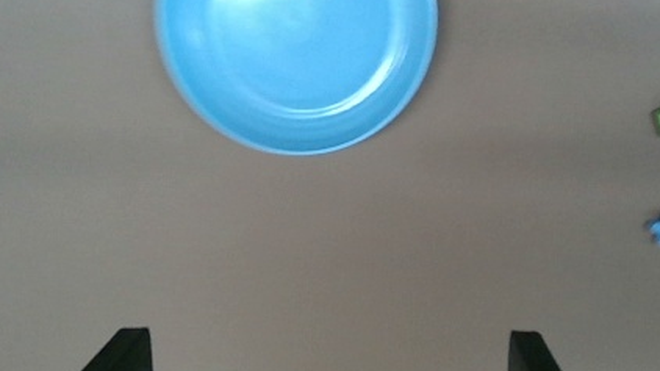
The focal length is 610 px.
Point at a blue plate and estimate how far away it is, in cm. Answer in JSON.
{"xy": [294, 18], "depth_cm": 45.1}
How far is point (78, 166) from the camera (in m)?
0.490
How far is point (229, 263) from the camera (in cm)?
50.8
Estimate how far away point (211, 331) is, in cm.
52.4
